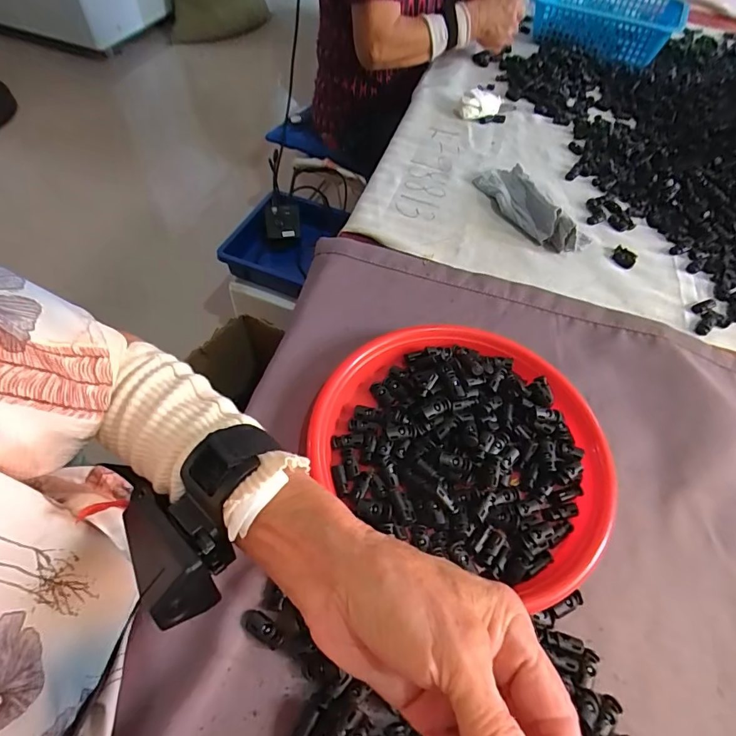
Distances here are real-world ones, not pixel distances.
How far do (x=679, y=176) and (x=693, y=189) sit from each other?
0.029m

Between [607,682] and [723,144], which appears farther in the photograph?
[723,144]

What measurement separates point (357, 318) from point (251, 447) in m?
0.268

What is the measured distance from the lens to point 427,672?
0.510 ft

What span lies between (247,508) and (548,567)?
252 millimetres

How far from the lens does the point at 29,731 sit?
233 mm

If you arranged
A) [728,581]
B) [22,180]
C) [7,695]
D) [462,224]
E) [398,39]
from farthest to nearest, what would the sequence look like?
[22,180] → [398,39] → [462,224] → [728,581] → [7,695]

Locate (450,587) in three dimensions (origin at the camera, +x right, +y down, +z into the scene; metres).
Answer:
(0.033, 0.088, 0.174)

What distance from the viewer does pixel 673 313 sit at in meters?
0.523

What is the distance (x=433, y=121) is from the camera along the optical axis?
0.738m

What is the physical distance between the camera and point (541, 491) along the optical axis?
0.374 m

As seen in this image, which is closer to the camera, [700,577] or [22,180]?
[700,577]

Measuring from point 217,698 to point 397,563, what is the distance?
212 mm

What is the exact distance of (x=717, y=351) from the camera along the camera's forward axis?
489mm

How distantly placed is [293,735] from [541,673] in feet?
0.667

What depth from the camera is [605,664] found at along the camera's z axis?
31.7 cm

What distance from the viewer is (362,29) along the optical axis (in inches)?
29.57

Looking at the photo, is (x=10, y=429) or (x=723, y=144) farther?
(x=723, y=144)

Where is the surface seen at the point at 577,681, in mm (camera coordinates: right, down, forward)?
(145, 217, 303)

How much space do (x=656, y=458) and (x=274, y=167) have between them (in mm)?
1004

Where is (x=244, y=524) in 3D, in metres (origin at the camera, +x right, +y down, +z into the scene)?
(-0.061, 0.077, 0.216)

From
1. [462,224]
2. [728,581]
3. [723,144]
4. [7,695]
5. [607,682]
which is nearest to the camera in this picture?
[7,695]

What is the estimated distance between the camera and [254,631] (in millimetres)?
309
